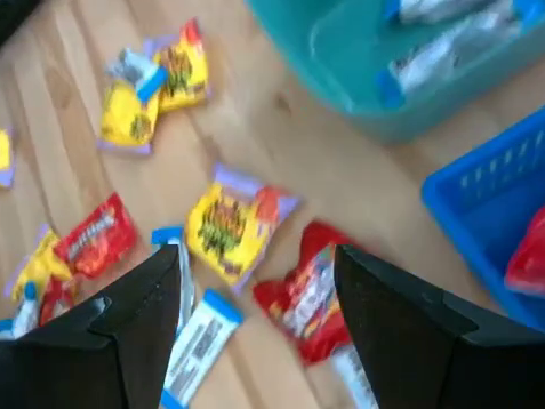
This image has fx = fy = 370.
Along where the gripper points, the separation between its tips and the blue bin near [520, 193] is 8.8 centimeters.
Taken left-right from the claw, the blue bin near [520, 193] is located 14.1 centimeters to the right.
